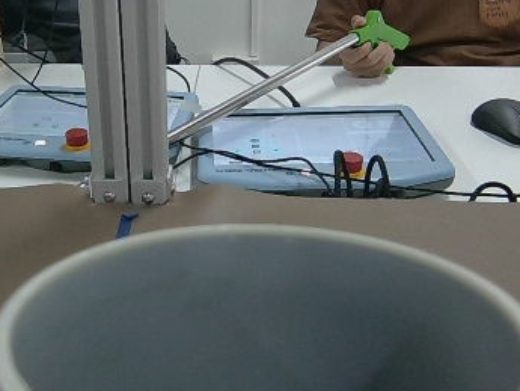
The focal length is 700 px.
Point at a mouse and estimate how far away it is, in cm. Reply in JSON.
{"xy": [507, 118], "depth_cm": 95.6}
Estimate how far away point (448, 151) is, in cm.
92.4
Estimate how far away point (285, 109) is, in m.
0.978
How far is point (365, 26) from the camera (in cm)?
114.0
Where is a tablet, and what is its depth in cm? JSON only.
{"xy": [389, 130], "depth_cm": 91.3}
